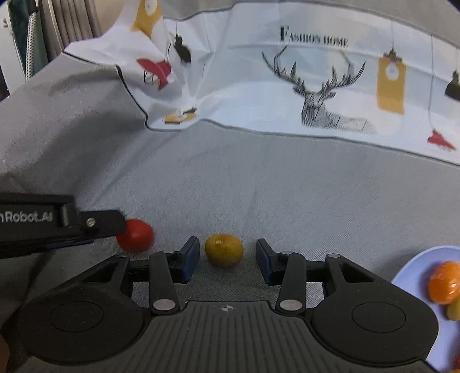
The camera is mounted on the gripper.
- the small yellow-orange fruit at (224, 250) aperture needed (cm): 2.9
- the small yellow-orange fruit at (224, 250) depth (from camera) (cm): 15.0
